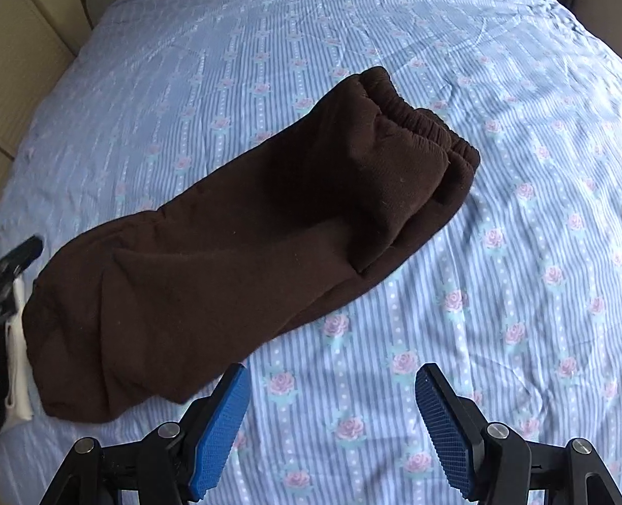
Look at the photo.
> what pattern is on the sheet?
stripes with pink roses
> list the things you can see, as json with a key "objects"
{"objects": ["folded brown garment", "patterned fabric sheet", "gripper fingers with blue pads", "partly visible black object at the left edge", "off-white item at the left edge"]}
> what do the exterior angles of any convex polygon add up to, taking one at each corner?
they always add up to 360 degrees.
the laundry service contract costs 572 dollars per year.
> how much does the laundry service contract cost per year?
it costs 572 dollars per year.
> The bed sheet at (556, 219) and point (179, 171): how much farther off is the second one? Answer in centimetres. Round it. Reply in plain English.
The front-to-back separation from the bed sheet at (556, 219) back to point (179, 171) is 11 centimetres.
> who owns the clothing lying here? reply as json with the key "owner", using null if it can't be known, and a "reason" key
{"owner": null, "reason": "can't tell who owns it from a photo"}
